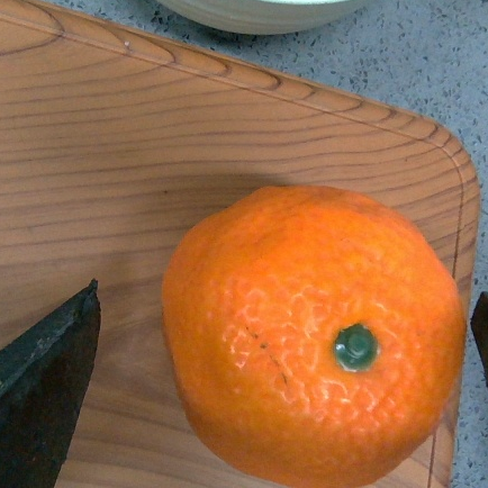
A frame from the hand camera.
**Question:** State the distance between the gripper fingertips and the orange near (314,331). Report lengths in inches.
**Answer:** 0.7

